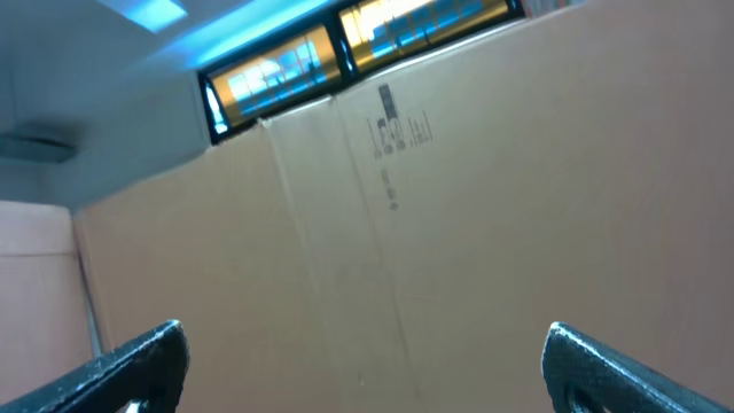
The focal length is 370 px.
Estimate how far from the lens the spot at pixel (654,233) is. 55.9 centimetres
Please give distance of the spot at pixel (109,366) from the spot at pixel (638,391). 9.5 centimetres
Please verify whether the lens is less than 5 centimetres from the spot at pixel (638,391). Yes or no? no
